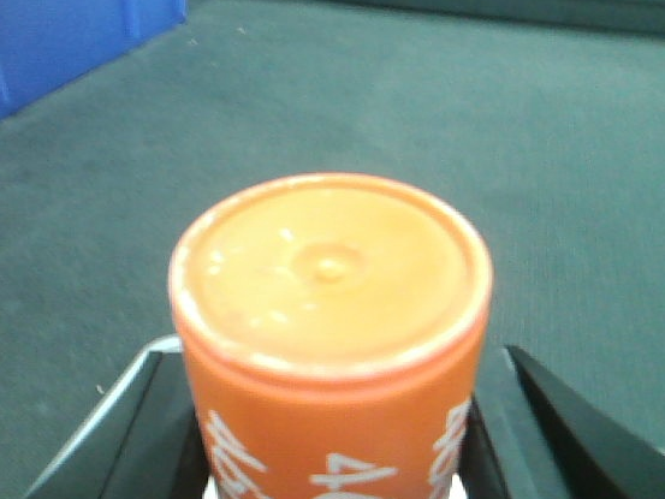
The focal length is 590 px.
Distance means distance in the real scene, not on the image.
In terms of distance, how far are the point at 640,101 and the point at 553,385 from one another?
538mm

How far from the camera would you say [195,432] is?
0.288ft

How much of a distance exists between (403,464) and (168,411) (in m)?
0.037

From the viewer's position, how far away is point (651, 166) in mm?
444

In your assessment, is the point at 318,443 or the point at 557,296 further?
the point at 557,296

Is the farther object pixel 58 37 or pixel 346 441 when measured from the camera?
pixel 58 37

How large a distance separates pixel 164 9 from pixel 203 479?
0.659 m

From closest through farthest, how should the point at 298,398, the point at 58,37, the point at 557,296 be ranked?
the point at 298,398 < the point at 557,296 < the point at 58,37

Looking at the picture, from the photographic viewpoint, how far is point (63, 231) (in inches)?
13.77

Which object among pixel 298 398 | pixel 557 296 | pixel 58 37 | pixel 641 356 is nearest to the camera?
pixel 298 398

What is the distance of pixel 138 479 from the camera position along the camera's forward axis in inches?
2.96

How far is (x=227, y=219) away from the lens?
0.085 meters

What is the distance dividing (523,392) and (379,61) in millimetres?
559

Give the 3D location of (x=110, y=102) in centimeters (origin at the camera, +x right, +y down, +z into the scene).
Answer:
(-18.9, -12.5, 50.4)

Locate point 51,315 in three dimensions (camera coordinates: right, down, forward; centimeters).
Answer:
(-13.7, 3.2, 29.3)

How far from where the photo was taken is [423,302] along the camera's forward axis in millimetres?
74

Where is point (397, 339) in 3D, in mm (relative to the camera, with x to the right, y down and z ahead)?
(7, 10, 69)

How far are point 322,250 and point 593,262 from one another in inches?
11.97

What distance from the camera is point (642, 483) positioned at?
6.9cm

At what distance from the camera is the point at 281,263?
0.260 feet

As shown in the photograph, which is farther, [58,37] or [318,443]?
[58,37]

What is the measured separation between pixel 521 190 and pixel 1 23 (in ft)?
1.309

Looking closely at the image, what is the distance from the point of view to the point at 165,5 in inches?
25.65
